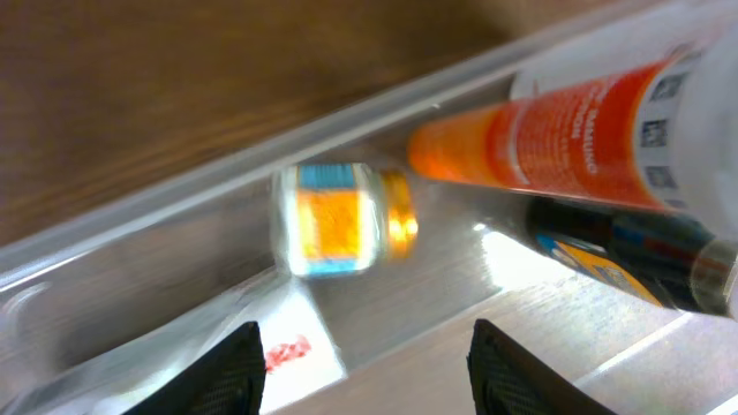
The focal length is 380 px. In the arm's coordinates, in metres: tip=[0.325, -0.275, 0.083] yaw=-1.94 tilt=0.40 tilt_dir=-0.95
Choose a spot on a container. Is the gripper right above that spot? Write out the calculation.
Container: at (344, 226)
Spot straight below the gripper: (339, 282)
Gap right in the picture: about 0.001 m
Gap up in the picture: about 0.022 m
Picture right, in the arm's axes = (cos(yaw), sin(yaw)) = (cos(-1.94), sin(-1.94)) = (-0.361, -0.933)
Picture up, in the arm's axes = (-sin(yaw), cos(yaw)) = (0.933, -0.361)
Move = gap right * picture right + gap up * picture up = 0.001 * (-0.361, -0.933) + 0.022 * (0.933, -0.361) = (0.020, -0.009) m
New position = tip + move = (0.325, -0.275) + (0.020, -0.009) = (0.345, -0.284) m
Distance to move = sqrt(0.020^2 + (-0.009)^2) = 0.022 m
Lined up (within 0.02 m)? 0.022 >= 0.02, so no
